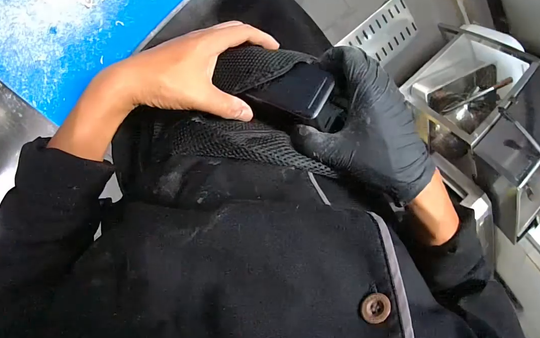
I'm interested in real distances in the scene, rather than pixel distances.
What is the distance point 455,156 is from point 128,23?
127.8 cm

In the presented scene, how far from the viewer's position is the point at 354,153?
247mm

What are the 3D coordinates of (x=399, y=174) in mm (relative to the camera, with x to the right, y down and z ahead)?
(107, 3, 238)

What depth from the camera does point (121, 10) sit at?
0.901 ft

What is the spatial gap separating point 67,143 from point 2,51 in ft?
0.593

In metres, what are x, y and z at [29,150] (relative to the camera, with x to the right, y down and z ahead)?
(-0.218, -0.020, 0.222)

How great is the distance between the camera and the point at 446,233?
0.844ft

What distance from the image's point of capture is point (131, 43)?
0.301 meters

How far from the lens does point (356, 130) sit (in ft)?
0.798

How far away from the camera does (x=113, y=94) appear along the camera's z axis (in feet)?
0.741

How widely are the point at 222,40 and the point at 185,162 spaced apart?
11.6 cm

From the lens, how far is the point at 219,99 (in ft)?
0.871

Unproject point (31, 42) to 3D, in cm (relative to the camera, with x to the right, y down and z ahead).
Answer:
(-26.1, -15.0, 25.3)

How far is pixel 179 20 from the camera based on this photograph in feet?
3.326

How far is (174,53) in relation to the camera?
24.0cm
